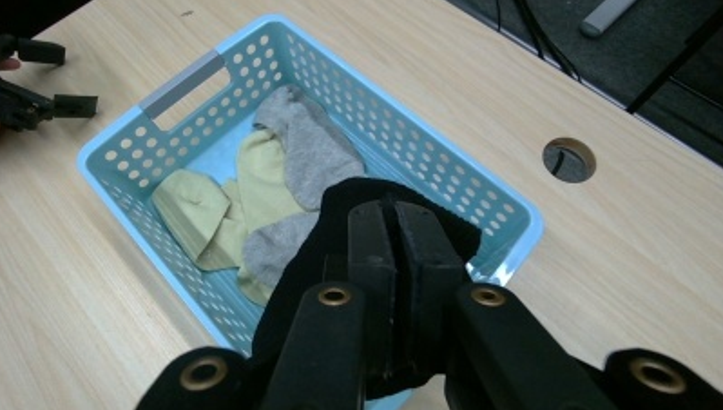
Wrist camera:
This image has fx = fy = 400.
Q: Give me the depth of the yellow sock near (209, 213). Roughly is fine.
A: 0.35 m.
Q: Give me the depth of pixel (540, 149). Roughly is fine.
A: 0.38 m.
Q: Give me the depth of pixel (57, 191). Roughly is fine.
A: 0.38 m.
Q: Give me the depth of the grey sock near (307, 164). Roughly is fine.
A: 0.37 m.
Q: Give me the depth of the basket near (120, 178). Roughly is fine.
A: 0.33 m.
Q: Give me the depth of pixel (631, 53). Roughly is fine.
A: 1.23 m.
